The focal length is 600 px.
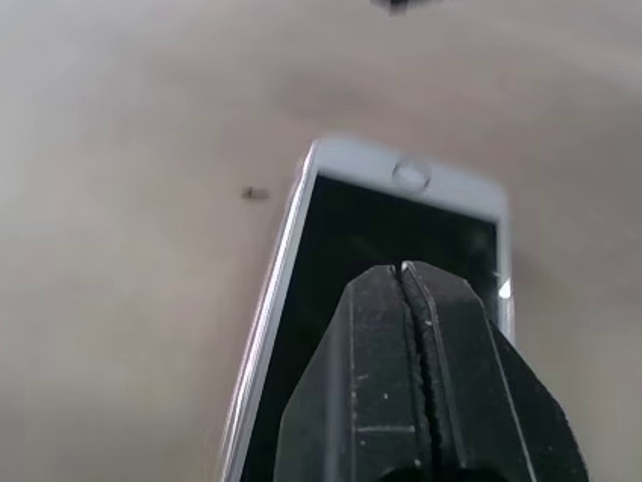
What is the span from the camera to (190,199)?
0.511 feet

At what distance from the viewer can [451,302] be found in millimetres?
73

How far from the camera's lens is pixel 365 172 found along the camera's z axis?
0.539 feet

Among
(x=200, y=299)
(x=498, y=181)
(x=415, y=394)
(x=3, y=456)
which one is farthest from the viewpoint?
(x=498, y=181)

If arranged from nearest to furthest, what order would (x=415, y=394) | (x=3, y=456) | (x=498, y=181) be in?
(x=415, y=394) < (x=3, y=456) < (x=498, y=181)

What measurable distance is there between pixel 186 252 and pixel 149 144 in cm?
3.8

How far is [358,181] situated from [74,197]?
71 mm

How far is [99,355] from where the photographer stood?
4.78 inches

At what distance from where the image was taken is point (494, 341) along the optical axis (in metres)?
0.068

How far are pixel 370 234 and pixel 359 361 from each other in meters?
0.088

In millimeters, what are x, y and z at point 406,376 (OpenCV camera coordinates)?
(9, 15, 64)

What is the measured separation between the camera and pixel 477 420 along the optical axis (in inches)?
2.33

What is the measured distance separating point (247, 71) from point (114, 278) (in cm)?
9.3

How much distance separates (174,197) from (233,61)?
6.7 centimetres

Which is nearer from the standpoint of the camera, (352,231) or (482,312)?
(482,312)

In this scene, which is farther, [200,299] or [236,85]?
[236,85]

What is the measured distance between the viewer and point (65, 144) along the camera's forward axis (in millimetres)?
158

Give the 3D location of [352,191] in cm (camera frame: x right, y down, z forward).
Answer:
(0.8, -1.3, 15.9)

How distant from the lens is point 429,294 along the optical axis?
0.248 feet

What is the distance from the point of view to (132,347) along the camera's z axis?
0.124 m

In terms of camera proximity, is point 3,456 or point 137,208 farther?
point 137,208

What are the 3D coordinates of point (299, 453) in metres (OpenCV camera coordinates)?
(-0.002, 0.022, 0.061)
